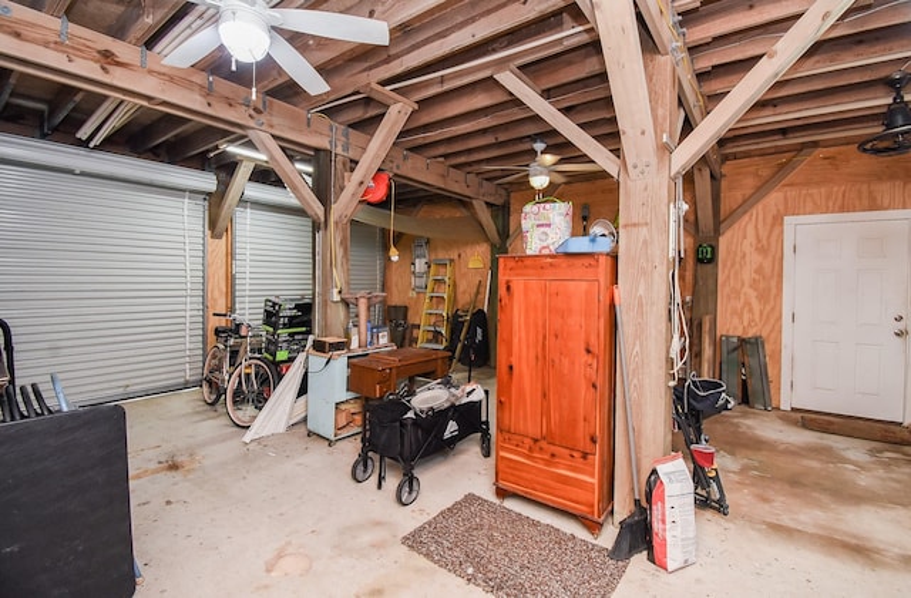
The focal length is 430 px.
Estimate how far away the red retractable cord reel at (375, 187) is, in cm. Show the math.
Edges: (386, 171), (368, 203)
True span ≈ 36.0 cm
Span in the image = √((386 − 368)² + (203 − 171)²) = 37 px
Depth = focal length × true span ÷ span in the image = 430 × 36.0 ÷ 37 = 418.4 cm
